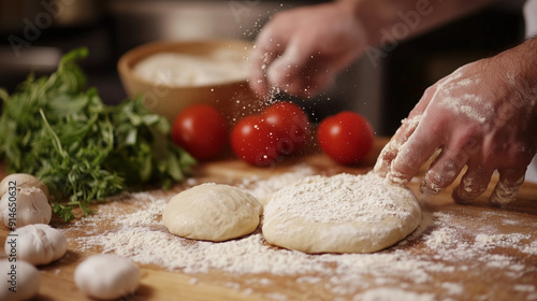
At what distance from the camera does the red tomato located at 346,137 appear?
It's about 103.5 centimetres away.
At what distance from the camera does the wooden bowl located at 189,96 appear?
It's about 112.4 centimetres away.
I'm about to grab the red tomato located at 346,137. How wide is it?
6.9 centimetres wide.
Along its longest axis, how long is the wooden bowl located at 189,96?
Approximately 19.2 centimetres.
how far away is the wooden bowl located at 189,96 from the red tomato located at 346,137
Somewhere around 22.5 centimetres.
